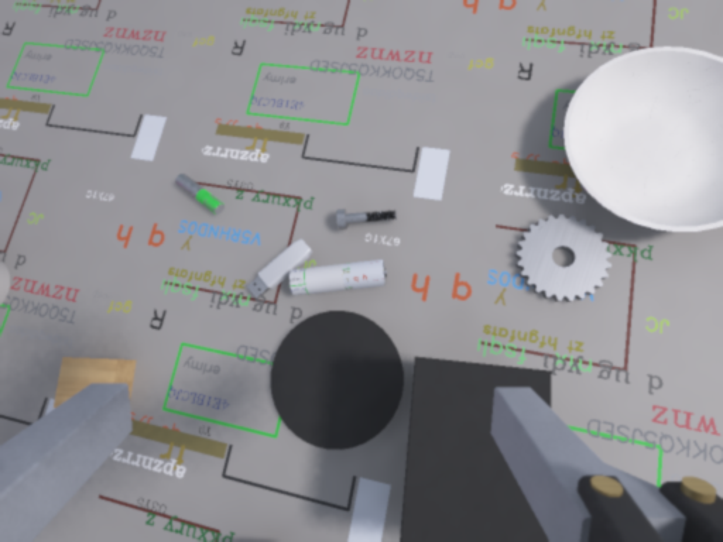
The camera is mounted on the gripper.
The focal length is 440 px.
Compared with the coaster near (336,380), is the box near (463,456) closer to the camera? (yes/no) Yes
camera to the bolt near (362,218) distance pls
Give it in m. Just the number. 0.313
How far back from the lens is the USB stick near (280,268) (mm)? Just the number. 315
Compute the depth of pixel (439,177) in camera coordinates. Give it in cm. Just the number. 32.4
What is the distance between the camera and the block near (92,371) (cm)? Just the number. 30.4
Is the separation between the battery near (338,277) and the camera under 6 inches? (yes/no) No
